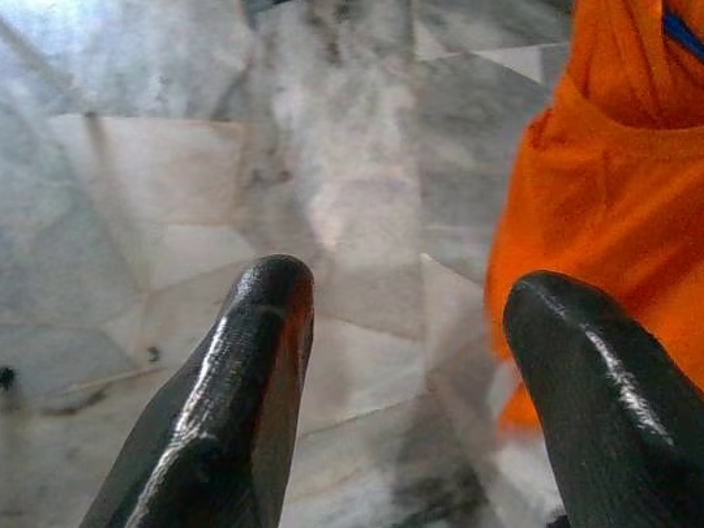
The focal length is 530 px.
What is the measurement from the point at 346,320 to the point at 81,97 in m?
0.615

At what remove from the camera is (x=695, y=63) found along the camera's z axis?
0.875 feet

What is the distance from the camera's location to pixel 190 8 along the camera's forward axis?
3.439ft

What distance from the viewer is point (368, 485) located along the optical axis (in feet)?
2.252

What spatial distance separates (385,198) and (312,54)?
345 millimetres

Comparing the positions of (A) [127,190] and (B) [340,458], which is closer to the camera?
(B) [340,458]

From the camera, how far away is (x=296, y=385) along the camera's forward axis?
85 millimetres

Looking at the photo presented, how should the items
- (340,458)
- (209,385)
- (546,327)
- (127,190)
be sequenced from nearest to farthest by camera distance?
(209,385), (546,327), (340,458), (127,190)

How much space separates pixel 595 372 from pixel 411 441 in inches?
26.94

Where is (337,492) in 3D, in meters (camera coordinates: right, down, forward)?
(-0.019, 0.293, 0.683)

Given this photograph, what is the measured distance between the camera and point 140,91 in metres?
0.954

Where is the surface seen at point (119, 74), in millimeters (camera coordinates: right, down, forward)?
(-416, -340, 969)

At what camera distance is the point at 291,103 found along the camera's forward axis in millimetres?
953

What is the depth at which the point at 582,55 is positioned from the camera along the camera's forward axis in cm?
31.4

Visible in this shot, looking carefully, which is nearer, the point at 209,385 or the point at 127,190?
the point at 209,385

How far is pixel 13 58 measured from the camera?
0.973 m

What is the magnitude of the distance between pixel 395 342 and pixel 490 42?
2.129 feet

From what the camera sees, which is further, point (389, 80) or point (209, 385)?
point (389, 80)

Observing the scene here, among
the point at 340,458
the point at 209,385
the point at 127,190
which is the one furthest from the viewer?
the point at 127,190

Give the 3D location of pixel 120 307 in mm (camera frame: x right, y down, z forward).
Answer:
(-340, 63, 800)

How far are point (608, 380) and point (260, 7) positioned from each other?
1.133 meters

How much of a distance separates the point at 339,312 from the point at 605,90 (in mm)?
545

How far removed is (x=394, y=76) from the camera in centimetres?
98.8
